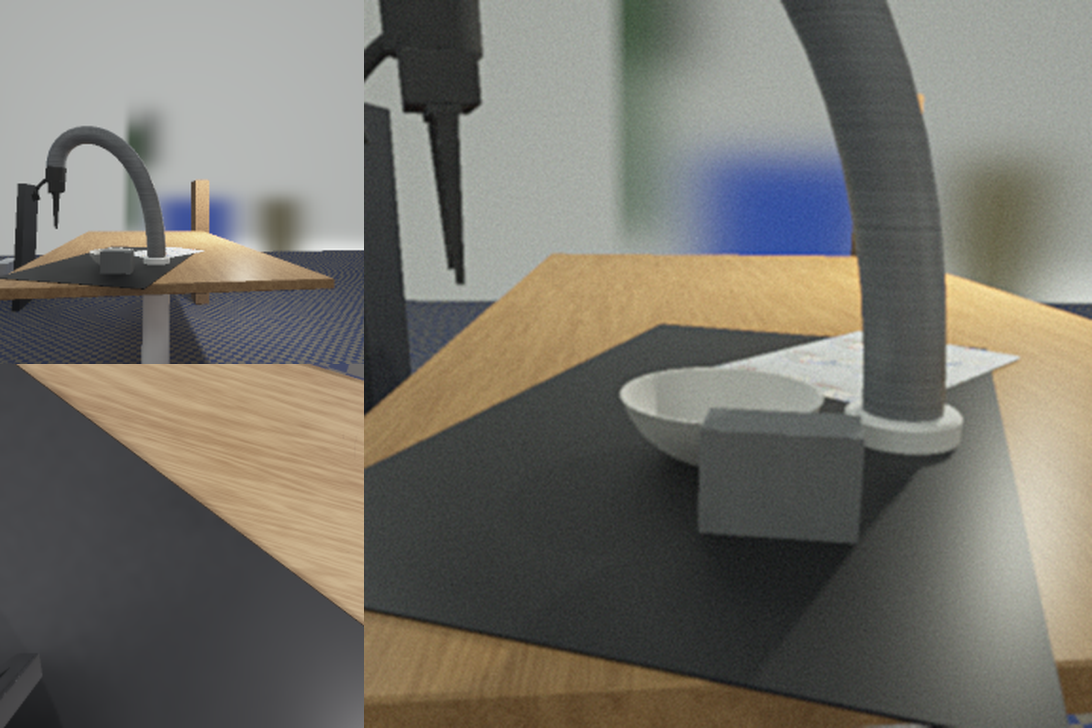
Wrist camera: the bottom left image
<question>I'd like the distance from the camera to the point at [69, 521].</question>
<answer>Roughly 22.4 cm from the viewpoint.</answer>
<question>I'd like the distance from the camera to the point at [175, 412].</question>
<answer>Roughly 20.1 cm from the viewpoint.</answer>
<question>I'd like the distance from the camera to the point at [61, 652].</question>
<answer>Roughly 25.1 cm from the viewpoint.</answer>
<question>I'd like the distance from the camera to the point at [346, 552].</question>
<answer>Roughly 21.2 cm from the viewpoint.</answer>
